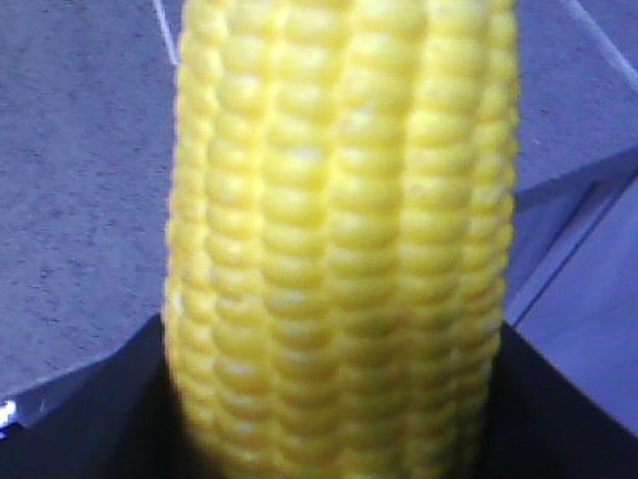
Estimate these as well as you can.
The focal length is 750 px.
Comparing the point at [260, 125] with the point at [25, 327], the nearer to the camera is the point at [260, 125].
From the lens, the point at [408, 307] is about 9.2 centimeters away.
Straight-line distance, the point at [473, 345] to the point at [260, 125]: 4.0 centimeters.
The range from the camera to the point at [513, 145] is 9.7 centimeters.
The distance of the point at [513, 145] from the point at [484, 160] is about 0.7 centimeters.
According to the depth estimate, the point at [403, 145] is 8.7 centimeters from the camera.
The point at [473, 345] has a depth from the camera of 9.9 centimeters.
